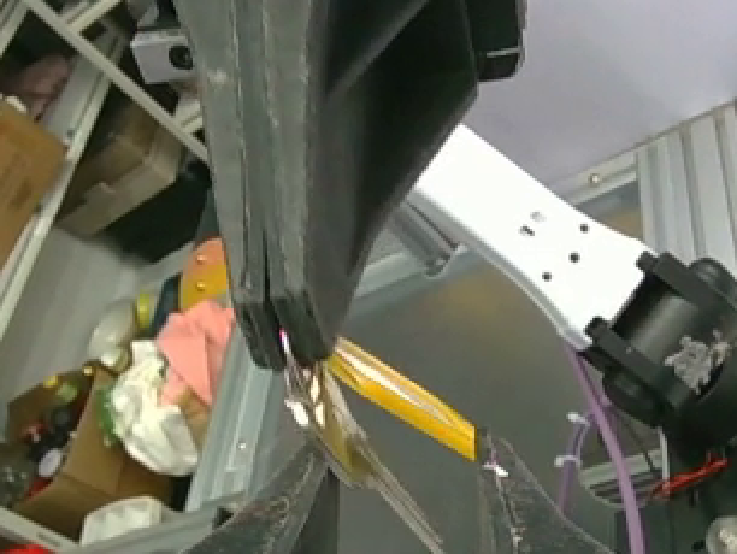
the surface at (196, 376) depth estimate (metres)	2.10
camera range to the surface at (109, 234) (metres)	3.02
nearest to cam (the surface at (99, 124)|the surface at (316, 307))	surface at (316, 307)
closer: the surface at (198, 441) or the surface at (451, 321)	surface at (451, 321)
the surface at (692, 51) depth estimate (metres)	0.74
